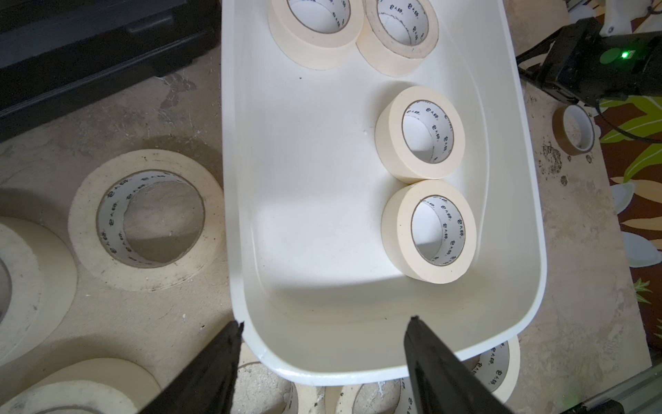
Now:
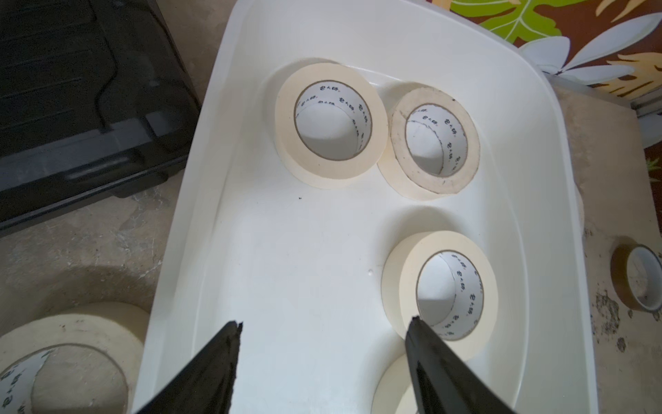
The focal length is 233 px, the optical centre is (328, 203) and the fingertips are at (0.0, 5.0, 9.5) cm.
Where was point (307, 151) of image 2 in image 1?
[302, 26]
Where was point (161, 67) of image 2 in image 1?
out of view
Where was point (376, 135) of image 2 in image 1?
[354, 14]
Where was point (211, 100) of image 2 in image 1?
out of view
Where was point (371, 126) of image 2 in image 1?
[349, 7]
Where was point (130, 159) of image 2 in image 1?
[174, 19]
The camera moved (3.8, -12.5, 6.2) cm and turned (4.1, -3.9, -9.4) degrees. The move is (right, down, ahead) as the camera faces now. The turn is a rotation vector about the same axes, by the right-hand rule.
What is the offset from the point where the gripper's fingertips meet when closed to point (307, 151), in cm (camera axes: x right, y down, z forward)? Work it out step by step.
Match in image 1: (302, 26)
Lens distortion: small, but non-square pixels can throw off triangulation
Estimated depth ≈ 21.6 cm
Right of the camera ≈ -2.0 cm
Down from the camera ≈ -4.5 cm
Offset = (right, down, depth) - fingertips = (-2.0, -4.5, 21.6) - (0.0, 5.0, 9.5) = (-2.0, -9.5, 12.1) cm
Is that point where the fingertips would close? no
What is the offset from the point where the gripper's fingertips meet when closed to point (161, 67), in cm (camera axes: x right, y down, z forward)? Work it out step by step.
Match in image 1: out of view, so can't triangulate
Estimated depth ≈ 16.0 cm
Right of the camera ≈ -11.5 cm
Down from the camera ≈ -8.8 cm
Offset = (right, down, depth) - fingertips = (-11.5, -8.8, 16.0) - (0.0, 5.0, 9.5) = (-11.5, -13.8, 6.5) cm
Is that point where the fingertips would close? no
